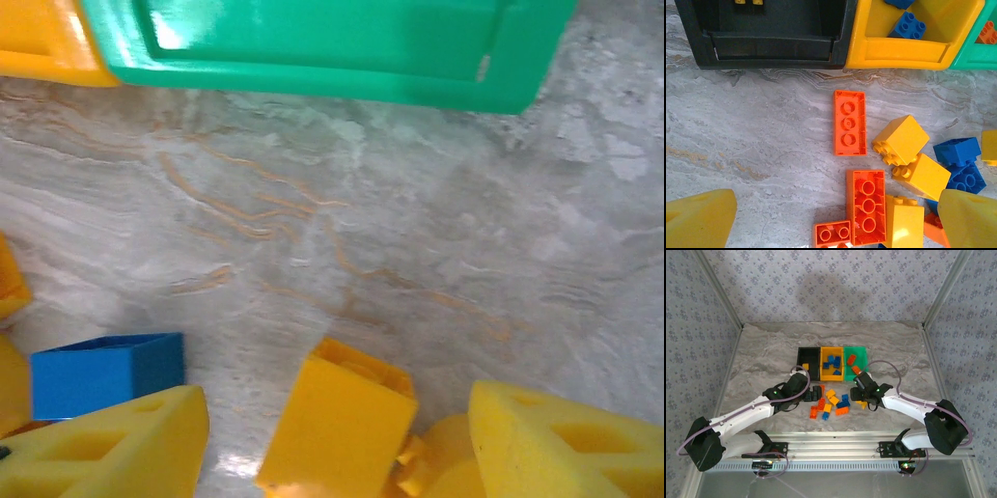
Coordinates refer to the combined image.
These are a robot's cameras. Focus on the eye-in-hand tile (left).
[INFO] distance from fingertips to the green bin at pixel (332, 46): 89 mm.
